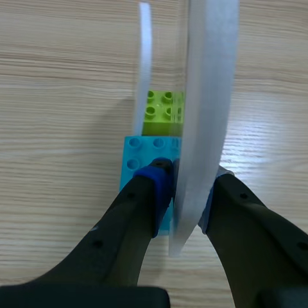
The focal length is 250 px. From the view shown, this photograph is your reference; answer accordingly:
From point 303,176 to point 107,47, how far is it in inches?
8.64

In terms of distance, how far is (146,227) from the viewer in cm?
12.4

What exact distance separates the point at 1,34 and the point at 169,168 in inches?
9.14

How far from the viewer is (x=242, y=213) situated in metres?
0.103

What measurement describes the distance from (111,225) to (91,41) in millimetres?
223

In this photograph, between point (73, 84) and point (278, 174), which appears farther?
point (73, 84)

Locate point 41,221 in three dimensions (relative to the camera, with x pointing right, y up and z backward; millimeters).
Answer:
(-78, -48, -177)

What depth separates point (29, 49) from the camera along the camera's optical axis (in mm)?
249

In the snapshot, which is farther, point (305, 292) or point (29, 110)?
point (29, 110)

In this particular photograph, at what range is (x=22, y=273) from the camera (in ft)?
0.530

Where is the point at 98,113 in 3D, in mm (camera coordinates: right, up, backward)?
(-48, 35, -221)

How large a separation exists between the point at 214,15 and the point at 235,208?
0.076 meters

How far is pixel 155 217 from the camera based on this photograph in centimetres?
13.6

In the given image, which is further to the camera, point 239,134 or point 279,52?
point 279,52

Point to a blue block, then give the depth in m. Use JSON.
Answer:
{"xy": [139, 155], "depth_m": 0.209}

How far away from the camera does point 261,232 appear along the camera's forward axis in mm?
90

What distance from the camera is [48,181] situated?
0.190 m

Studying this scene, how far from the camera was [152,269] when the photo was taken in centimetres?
16.7
